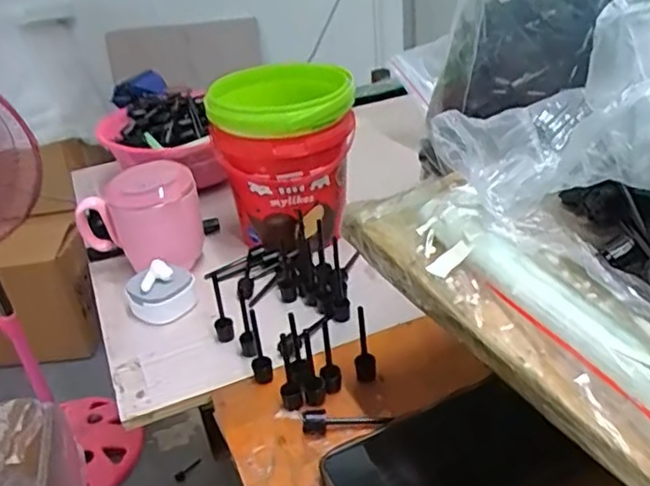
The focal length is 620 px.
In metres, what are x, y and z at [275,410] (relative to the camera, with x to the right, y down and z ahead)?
(-0.035, 0.117, 0.433)

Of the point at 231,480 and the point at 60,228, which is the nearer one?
the point at 231,480

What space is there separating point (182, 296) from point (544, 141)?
32.5 centimetres

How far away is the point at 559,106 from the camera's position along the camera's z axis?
13.83 inches

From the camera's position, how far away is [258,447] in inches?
16.03

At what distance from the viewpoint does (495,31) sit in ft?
1.456

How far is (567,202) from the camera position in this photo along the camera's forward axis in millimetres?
359

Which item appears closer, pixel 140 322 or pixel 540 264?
pixel 540 264

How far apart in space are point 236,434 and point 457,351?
0.167 m

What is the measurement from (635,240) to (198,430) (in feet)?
3.899

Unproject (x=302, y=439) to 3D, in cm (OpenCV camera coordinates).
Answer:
(-1.5, 12.9, 40.7)

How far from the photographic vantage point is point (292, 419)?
0.422 metres

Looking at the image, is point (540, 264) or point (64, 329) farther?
point (64, 329)

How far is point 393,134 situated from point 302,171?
35.4 cm

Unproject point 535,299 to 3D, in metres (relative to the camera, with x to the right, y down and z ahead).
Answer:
(0.096, 0.026, 0.282)

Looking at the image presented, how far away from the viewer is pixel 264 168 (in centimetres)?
54.3

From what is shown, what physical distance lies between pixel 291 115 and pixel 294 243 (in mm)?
120

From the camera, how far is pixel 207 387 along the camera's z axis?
46.1cm

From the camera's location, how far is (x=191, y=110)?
0.709 meters

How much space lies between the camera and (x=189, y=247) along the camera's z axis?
0.610 metres

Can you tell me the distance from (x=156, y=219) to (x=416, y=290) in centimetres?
30.9

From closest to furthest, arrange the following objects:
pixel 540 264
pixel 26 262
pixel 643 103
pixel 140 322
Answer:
1. pixel 643 103
2. pixel 540 264
3. pixel 140 322
4. pixel 26 262

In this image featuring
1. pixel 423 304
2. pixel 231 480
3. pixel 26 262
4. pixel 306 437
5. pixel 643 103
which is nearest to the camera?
pixel 643 103
